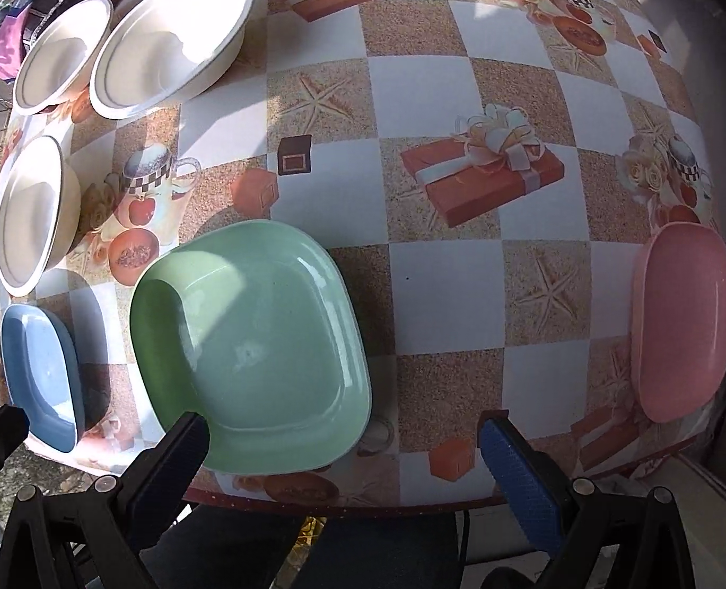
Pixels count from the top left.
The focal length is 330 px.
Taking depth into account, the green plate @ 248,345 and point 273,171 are 103 mm apart.
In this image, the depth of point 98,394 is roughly 193 mm.
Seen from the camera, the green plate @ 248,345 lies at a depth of 181 mm.
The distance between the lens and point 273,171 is 174 mm.
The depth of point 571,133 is 163 mm.
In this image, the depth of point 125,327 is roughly 188 mm.
